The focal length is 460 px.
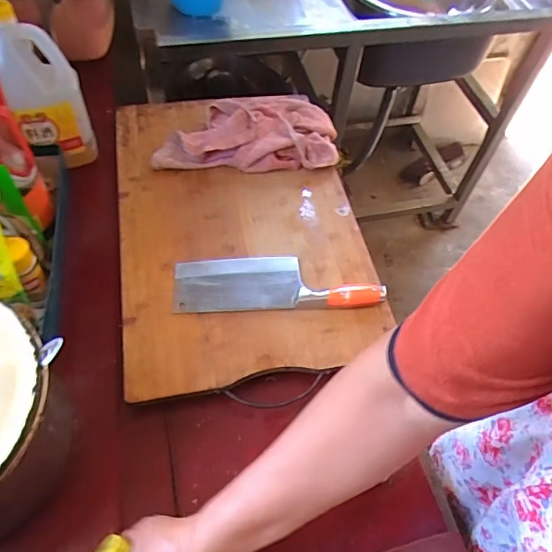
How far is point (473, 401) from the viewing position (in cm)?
30.2

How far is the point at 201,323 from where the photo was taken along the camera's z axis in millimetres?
615

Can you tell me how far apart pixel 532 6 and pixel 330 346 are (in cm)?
96.3

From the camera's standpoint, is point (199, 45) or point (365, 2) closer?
point (199, 45)

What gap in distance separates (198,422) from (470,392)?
0.38 meters

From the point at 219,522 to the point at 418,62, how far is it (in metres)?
1.03

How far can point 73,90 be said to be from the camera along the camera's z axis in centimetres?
68.4

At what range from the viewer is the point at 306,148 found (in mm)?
749

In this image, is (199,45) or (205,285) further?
(199,45)

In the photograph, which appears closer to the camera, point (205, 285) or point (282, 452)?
point (282, 452)

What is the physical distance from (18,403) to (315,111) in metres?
0.66

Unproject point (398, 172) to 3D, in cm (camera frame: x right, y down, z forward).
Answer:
(43.2, -36.4, 163.0)

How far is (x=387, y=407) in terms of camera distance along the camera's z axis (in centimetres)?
35.6

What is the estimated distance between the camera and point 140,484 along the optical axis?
542mm

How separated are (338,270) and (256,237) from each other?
0.442ft

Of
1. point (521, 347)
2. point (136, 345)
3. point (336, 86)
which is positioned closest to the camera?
point (521, 347)

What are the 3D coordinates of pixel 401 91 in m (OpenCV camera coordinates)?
(0.350, -0.516, 1.289)

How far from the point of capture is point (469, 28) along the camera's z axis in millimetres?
985

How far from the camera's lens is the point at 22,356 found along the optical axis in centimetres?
41.9

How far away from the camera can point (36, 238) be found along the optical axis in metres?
0.61

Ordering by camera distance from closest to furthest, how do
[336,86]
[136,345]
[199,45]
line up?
[136,345] → [199,45] → [336,86]

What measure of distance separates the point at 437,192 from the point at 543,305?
1.47 m

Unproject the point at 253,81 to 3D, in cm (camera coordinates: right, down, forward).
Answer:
(-5.9, -51.5, 122.1)
